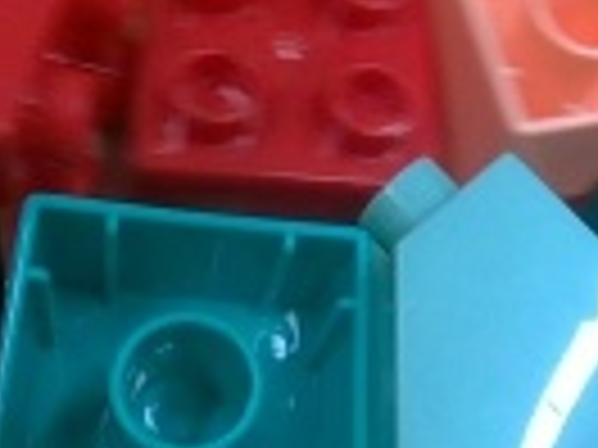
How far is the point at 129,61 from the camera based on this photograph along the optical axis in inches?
4.08

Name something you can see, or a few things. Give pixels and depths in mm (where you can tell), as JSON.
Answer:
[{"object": "teal block", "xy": [183, 405]}, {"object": "blocks", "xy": [305, 187], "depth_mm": 99}]

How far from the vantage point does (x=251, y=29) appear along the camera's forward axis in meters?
0.106

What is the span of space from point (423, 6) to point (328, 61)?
0.62 inches

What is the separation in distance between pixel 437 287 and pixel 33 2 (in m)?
0.045

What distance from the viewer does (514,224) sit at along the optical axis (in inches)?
3.75

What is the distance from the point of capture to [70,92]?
9.2cm

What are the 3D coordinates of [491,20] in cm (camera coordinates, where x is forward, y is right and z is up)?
(11.6, 2.3, 2.4)

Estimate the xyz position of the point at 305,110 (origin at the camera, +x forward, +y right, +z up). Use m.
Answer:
(0.103, 0.001, 0.012)

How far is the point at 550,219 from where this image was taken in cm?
9.6

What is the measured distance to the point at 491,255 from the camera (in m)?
0.093

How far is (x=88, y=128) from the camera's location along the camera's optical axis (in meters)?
0.094

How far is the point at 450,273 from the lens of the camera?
0.092 meters

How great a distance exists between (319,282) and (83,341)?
21 mm
